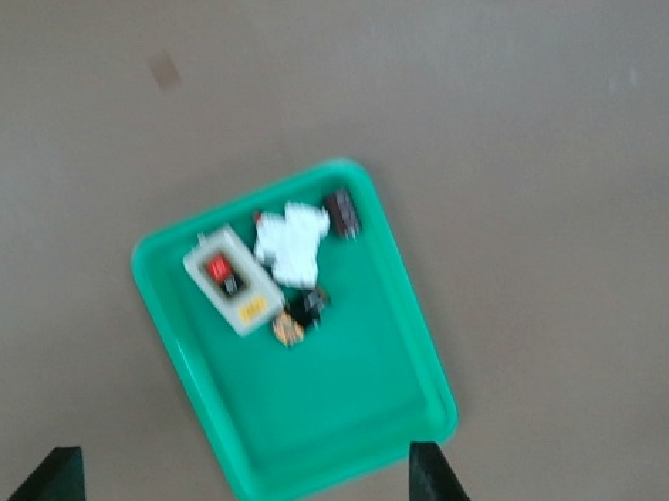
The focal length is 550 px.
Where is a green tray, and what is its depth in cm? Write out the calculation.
Position in the image: (306, 417)
Edges: (240, 197), (354, 476)
Size in the image = √((354 − 240)² + (476 − 197)²) = 301 px
Physical size ≈ 33.1 cm
Distance = focal length × physical size ÷ size in the image = 550 × 33.1 ÷ 301 = 60.5 cm
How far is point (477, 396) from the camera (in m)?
0.624
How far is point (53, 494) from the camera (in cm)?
13.0
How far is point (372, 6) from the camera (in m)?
0.555
